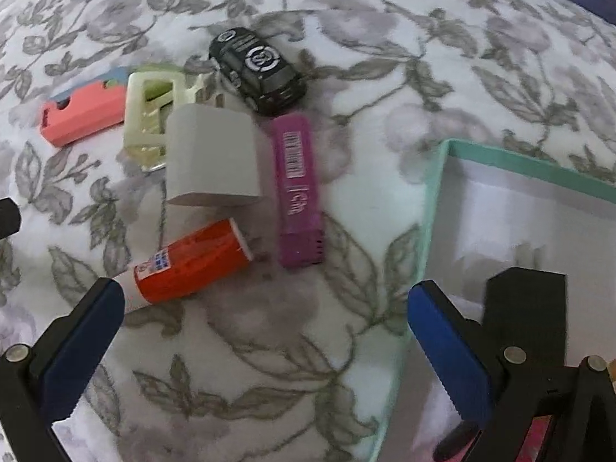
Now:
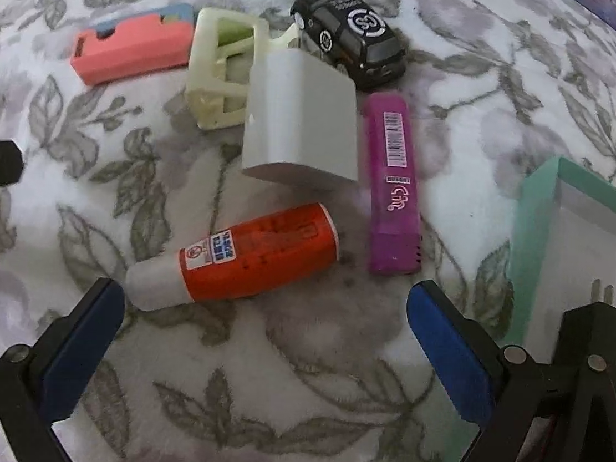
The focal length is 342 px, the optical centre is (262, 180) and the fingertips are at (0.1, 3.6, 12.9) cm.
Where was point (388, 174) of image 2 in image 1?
[289, 185]
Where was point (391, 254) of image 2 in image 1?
[295, 249]
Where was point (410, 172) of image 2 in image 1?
[309, 180]
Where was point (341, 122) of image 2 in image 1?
[239, 152]
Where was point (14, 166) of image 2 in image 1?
[14, 221]
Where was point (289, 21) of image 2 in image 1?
[209, 65]
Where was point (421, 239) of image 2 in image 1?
[322, 234]
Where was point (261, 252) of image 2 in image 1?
[187, 261]
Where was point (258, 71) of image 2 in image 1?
[171, 123]
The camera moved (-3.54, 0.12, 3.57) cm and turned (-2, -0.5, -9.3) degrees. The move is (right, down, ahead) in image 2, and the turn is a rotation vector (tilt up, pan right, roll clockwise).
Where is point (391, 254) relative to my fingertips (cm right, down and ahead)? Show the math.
Same point in image 1: (295, 249)
Lens distortion: too large to triangulate
Depth by eye ≈ 11.5 cm
Right of the camera ≈ 4.7 cm
Down from the camera ≈ 2.7 cm
From the fingertips = (right, down, depth) - fingertips = (4.7, 2.7, 11.5) - (0.1, 3.6, 12.9) = (4.6, -0.9, -1.4) cm
Would the fingertips close on that exact spot? maybe
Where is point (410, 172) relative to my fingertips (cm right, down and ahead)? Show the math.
Same point in image 1: (309, 180)
Lens distortion: too large to triangulate
Depth by eye ≈ 12.7 cm
Right of the camera ≈ 5.9 cm
Down from the camera ≈ -0.3 cm
From the fingertips = (right, down, depth) - fingertips = (5.9, -0.3, 12.7) - (0.1, 3.6, 12.9) = (5.8, -3.9, -0.2) cm
Would the fingertips close on that exact spot? no
